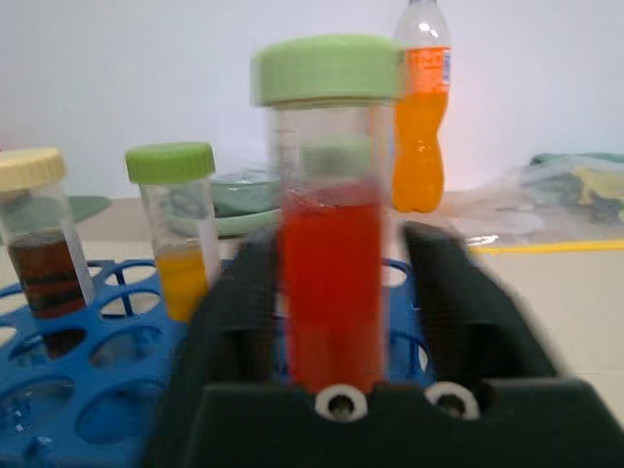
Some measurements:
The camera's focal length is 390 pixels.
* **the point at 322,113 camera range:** 3.4 inches
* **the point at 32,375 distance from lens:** 5.4 inches
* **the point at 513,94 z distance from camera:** 18.3 inches
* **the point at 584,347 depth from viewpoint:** 8.1 inches
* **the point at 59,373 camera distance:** 5.4 inches
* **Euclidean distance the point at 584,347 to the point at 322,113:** 8.2 inches
